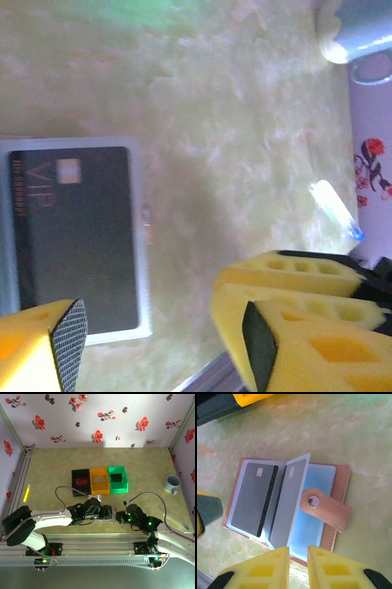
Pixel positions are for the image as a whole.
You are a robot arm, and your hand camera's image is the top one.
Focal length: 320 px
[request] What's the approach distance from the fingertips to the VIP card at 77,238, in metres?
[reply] The VIP card at 77,238: 0.048 metres.
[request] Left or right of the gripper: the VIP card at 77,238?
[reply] Pretty sure it's left.
